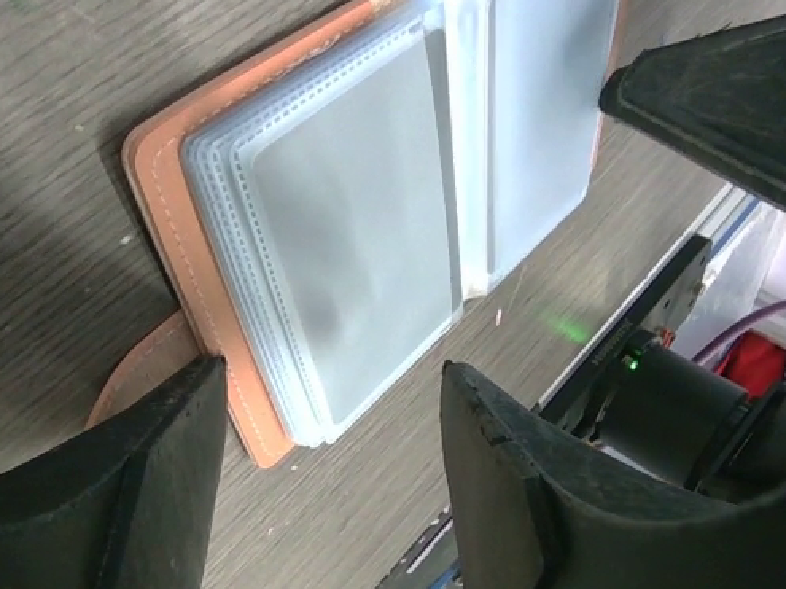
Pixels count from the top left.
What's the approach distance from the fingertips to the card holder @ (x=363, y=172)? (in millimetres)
Approx. 27 millimeters
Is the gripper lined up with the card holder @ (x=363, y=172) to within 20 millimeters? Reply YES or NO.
NO
